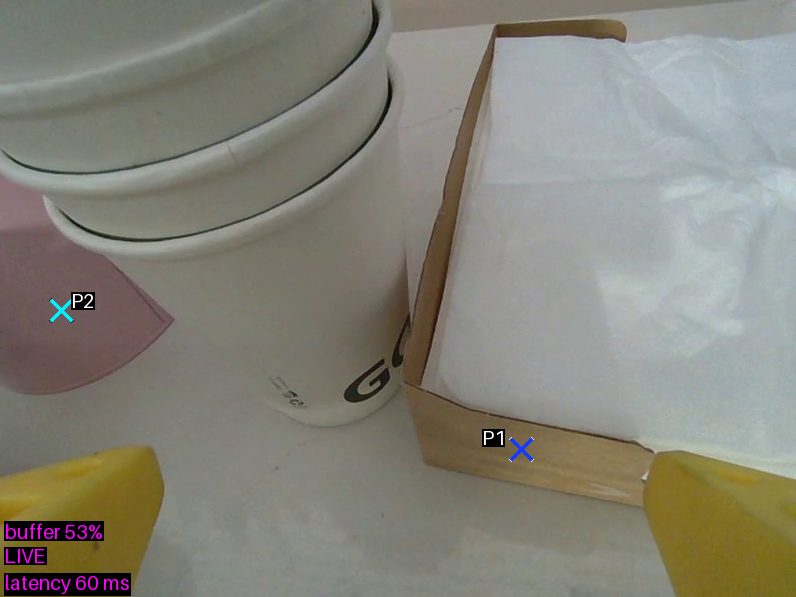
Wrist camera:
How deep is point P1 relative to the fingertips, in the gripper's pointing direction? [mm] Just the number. 29
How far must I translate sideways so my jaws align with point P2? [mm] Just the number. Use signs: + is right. -130
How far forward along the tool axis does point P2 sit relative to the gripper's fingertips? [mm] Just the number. 94
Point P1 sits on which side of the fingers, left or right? right
